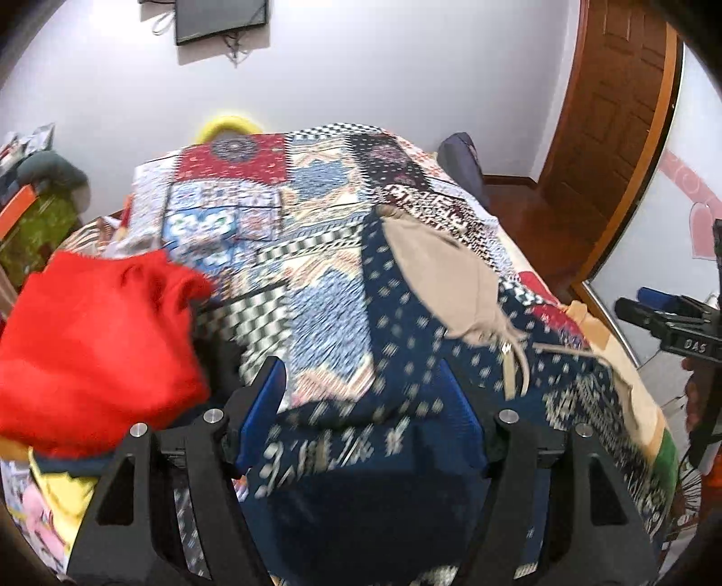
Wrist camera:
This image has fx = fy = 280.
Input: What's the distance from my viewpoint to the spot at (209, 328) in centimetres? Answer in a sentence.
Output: Seen from the camera, the spot at (209, 328) lies at a depth of 32.2 centimeters.
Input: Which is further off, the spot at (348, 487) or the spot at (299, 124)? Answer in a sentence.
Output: Checking the spot at (348, 487) against the spot at (299, 124), the farther from the camera turns out to be the spot at (299, 124).
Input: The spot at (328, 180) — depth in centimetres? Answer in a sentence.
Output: Seen from the camera, the spot at (328, 180) lies at a depth of 50.9 centimeters.
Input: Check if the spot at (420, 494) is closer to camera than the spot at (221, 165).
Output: yes
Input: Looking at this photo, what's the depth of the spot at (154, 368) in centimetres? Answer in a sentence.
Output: From the lens, the spot at (154, 368) is about 14.0 centimeters away.
